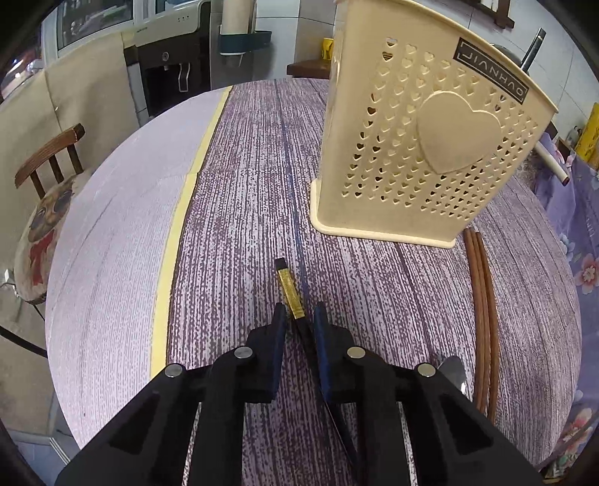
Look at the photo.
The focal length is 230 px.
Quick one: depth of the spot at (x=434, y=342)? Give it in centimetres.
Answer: About 12.5 centimetres.
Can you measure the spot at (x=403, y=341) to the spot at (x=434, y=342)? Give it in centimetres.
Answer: About 2.5 centimetres.
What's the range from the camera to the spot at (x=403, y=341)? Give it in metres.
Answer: About 0.126 metres.
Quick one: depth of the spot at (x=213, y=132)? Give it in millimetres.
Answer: About 239 millimetres.
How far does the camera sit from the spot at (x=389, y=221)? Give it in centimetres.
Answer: About 15.5 centimetres.
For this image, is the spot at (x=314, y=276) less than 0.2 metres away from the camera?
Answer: Yes.
